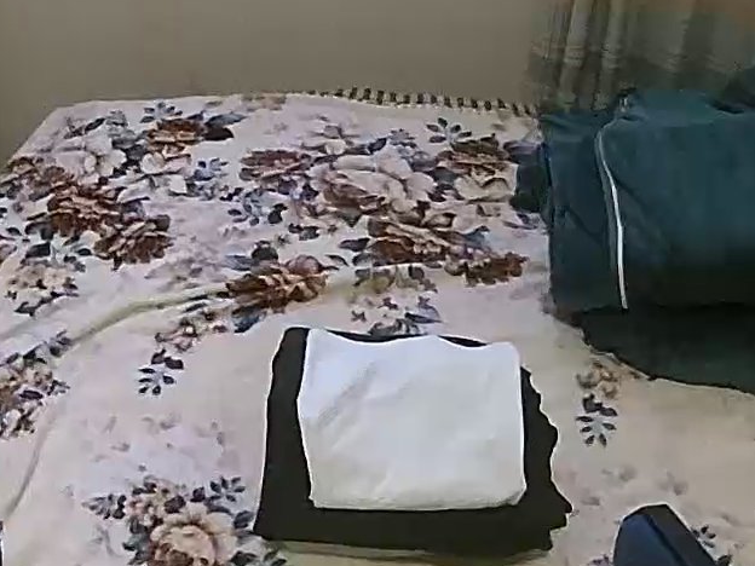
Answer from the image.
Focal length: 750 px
1. the move from the white garment near <403, 422> to the black garment near <524, 526> in camera left/right, up/down, forward/back?
right 11.9 cm; down 10.4 cm; back 2.3 cm
2. Based on the photo, is the white garment near <403, 422> narrow enough to grip with fingers that open to 10 cm?
no
